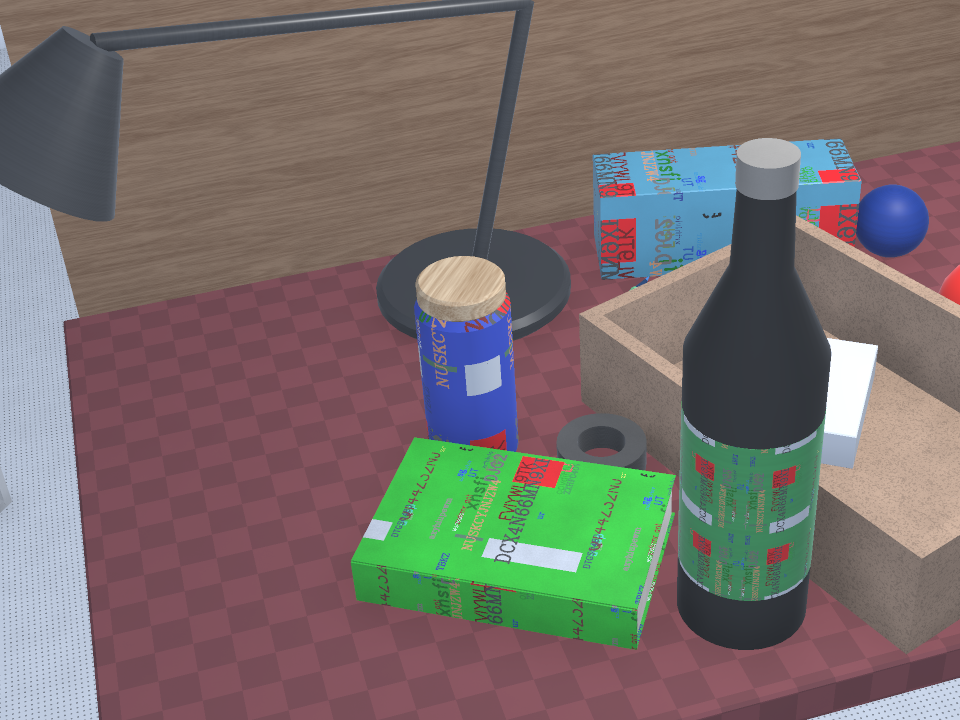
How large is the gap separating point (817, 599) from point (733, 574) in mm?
90

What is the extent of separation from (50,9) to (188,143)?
180 millimetres

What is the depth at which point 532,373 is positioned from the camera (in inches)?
42.19

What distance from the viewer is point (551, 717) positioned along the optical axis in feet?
2.677

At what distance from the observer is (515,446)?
98.9 cm

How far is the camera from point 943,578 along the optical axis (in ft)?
2.686

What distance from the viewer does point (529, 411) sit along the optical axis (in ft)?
3.399

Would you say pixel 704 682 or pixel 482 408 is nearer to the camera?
pixel 704 682

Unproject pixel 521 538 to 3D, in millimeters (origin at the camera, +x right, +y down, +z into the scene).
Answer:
(25, 107, 885)

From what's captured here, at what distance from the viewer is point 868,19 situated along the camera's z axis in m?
1.542

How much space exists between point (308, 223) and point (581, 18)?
1.117ft

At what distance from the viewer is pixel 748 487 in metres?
0.774

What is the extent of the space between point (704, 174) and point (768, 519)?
1.372ft

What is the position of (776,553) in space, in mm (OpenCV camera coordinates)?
(161, 105, 804)

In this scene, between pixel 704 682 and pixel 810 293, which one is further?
pixel 810 293

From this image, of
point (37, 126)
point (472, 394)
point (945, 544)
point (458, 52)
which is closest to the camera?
point (945, 544)

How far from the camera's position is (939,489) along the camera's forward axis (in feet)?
3.088
